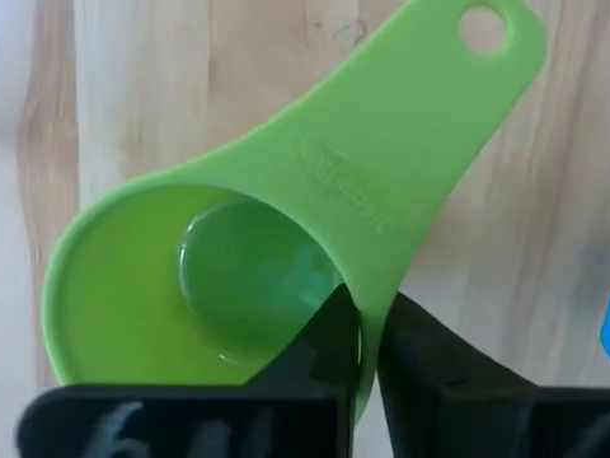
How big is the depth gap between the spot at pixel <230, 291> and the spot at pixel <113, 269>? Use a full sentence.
Relative to the spot at pixel <113, 269>, the spot at pixel <230, 291> is further back by 20 mm.
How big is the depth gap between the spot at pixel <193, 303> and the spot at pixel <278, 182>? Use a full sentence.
Relative to the spot at pixel <278, 182>, the spot at pixel <193, 303> is further back by 47 mm.
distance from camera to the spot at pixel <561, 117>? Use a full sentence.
The spot at pixel <561, 117> sits 115 mm from the camera.
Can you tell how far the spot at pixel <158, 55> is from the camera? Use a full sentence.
Along the camera's viewing axis, the spot at pixel <158, 55> is 129 mm out.
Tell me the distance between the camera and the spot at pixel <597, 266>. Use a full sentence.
The spot at pixel <597, 266> sits 122 mm from the camera.
